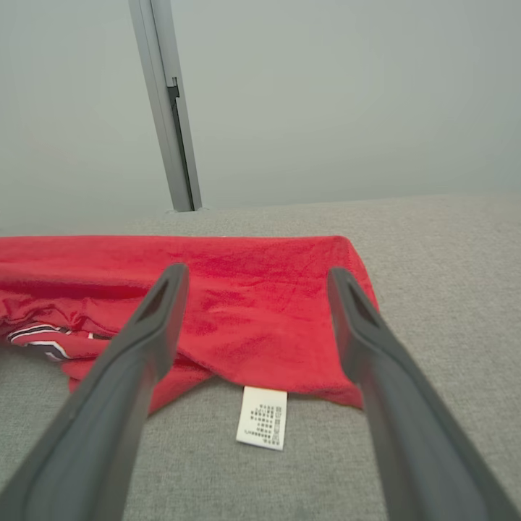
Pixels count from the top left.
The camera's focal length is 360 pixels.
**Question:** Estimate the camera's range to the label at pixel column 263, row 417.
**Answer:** 19.5cm.

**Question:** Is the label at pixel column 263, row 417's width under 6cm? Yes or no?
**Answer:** Yes.

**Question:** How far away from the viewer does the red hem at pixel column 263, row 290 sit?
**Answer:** 25.8cm.

